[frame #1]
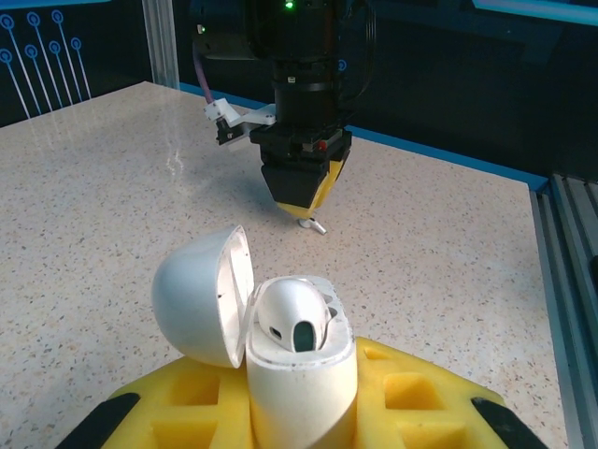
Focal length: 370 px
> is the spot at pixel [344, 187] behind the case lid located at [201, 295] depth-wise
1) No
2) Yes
2
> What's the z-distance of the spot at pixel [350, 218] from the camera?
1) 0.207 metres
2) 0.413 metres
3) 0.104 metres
2
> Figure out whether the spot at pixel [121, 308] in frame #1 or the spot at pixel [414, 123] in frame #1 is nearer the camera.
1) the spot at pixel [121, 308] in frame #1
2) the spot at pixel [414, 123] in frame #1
1
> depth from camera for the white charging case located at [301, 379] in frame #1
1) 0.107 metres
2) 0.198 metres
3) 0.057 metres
3
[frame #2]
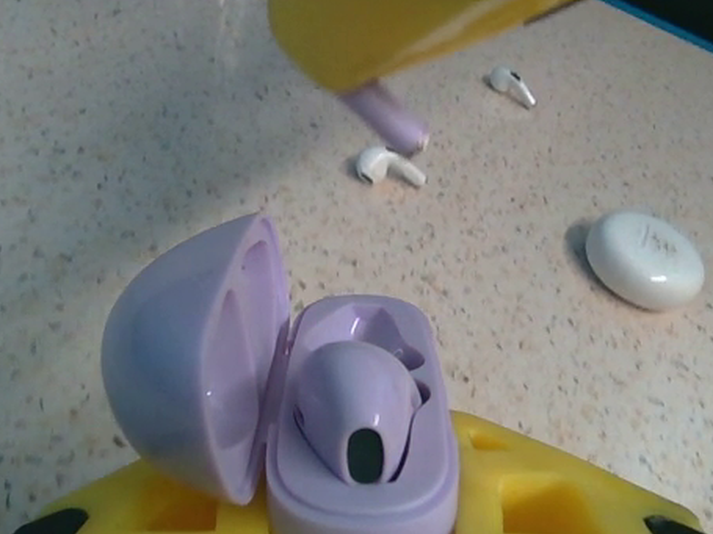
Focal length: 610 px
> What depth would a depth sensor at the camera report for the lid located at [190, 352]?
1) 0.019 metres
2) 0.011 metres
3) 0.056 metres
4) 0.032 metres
3
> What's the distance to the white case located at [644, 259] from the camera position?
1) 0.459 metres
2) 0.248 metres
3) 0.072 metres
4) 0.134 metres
2
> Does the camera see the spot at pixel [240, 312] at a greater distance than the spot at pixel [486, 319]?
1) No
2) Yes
1
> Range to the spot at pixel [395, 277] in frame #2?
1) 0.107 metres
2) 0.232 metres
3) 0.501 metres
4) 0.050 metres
2
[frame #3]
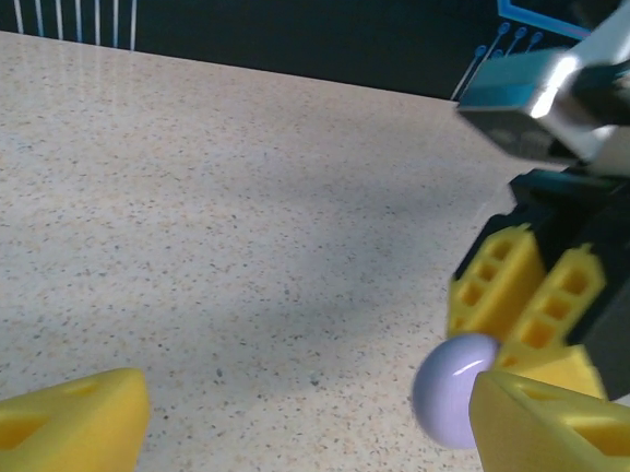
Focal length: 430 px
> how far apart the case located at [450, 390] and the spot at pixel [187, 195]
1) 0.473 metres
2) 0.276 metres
2
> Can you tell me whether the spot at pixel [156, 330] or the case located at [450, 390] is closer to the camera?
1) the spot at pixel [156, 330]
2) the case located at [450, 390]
2
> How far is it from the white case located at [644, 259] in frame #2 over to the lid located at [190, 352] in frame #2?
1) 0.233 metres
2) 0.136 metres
1
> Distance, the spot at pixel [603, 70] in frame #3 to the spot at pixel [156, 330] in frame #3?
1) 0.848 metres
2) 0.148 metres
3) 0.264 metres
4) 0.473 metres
3
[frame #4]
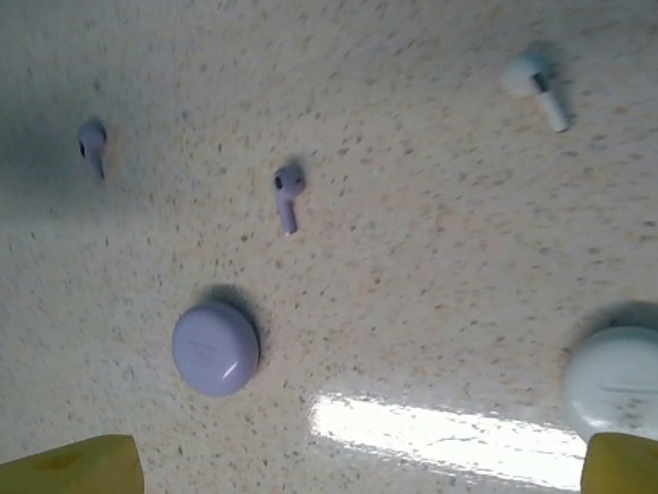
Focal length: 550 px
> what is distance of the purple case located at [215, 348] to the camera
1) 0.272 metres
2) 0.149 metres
1
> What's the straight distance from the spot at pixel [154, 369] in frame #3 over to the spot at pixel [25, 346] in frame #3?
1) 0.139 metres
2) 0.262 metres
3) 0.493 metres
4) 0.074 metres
4
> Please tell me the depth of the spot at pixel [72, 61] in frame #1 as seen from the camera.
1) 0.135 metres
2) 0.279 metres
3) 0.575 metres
3
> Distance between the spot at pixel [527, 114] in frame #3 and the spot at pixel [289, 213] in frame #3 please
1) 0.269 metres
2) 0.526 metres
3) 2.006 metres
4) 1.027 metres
1
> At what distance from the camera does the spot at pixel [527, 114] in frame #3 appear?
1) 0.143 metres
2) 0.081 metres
1
